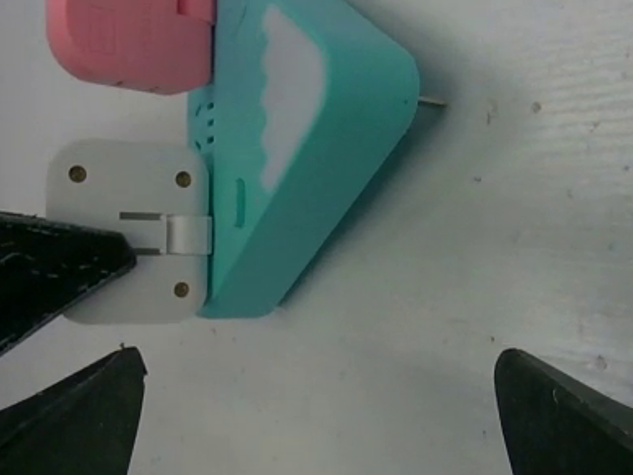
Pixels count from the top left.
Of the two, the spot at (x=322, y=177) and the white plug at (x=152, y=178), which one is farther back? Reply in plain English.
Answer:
Of the spot at (x=322, y=177) and the white plug at (x=152, y=178), the more distant from the viewpoint is the white plug at (x=152, y=178).
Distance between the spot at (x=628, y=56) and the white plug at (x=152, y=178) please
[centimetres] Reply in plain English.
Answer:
The white plug at (x=152, y=178) lies at a distance from the spot at (x=628, y=56) of about 15.2 cm.
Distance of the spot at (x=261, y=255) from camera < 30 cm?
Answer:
Yes
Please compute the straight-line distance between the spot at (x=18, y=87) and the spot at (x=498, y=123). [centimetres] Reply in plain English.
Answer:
The segment joining the spot at (x=18, y=87) and the spot at (x=498, y=123) has a length of 48.9 cm.
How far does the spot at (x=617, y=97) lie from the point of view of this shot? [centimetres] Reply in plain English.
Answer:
Measured from the camera, the spot at (x=617, y=97) is 16.1 cm away.
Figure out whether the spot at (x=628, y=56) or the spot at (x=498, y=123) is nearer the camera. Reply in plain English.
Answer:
The nearer to the camera, of the spot at (x=498, y=123) and the spot at (x=628, y=56), is the spot at (x=628, y=56).
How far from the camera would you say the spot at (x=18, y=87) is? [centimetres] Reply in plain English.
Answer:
Looking through the camera, the spot at (x=18, y=87) is about 55.8 cm away.
